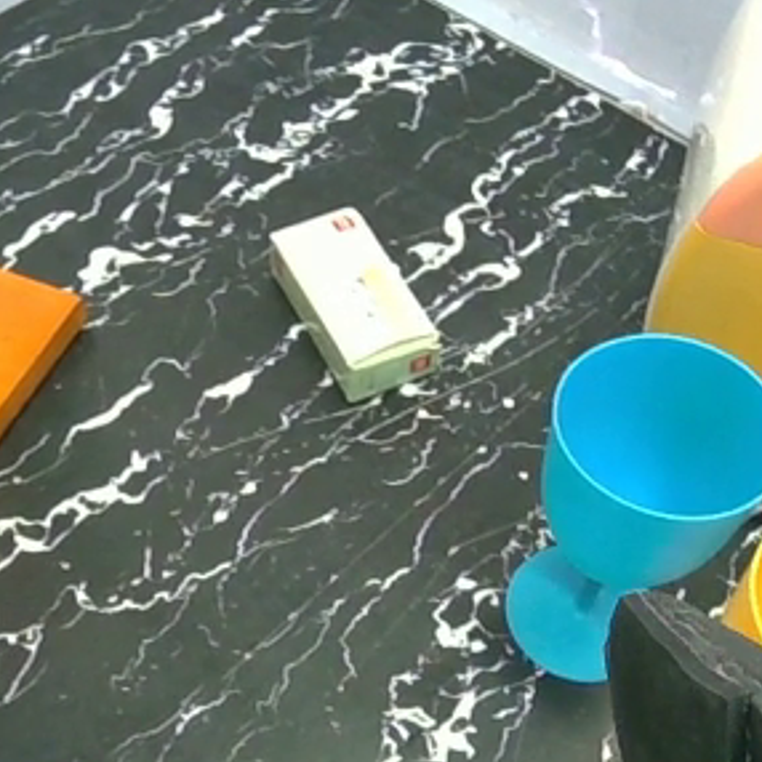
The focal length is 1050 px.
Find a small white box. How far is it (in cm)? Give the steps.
Pixel: (374, 337)
Endpoints: (308, 328), (400, 275)
Span in the image = sqrt((400 - 308)^2 + (328 - 275)^2) = 106 px
Actual span ≈ 6.0 cm
Distance = focal length * actual span / span in the image = 1050 * 6.0 / 106 = 59.4 cm
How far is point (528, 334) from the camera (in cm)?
61.5
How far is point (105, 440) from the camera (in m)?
0.569
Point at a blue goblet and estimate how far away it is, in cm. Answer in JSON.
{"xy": [664, 454], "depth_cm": 43.2}
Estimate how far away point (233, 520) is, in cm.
54.4
